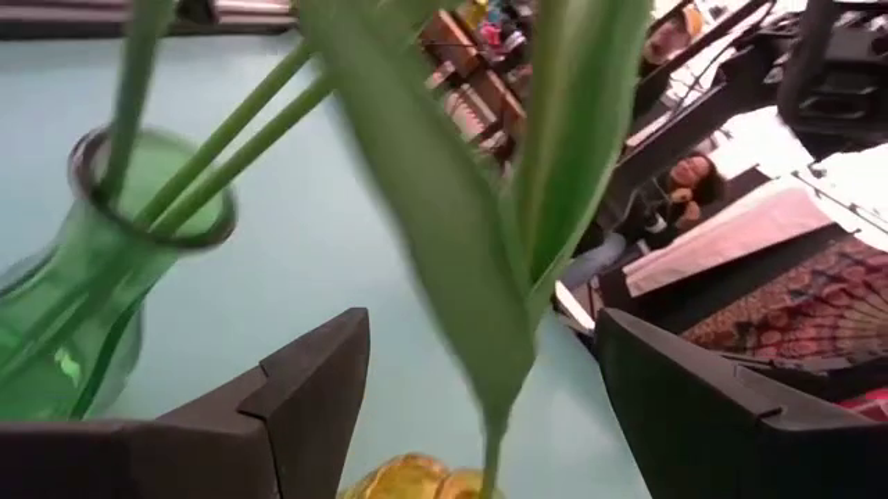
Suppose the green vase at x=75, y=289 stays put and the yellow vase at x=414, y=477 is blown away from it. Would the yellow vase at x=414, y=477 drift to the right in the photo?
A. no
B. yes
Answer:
B
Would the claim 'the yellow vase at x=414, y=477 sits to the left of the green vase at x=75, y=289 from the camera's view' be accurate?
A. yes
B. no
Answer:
B
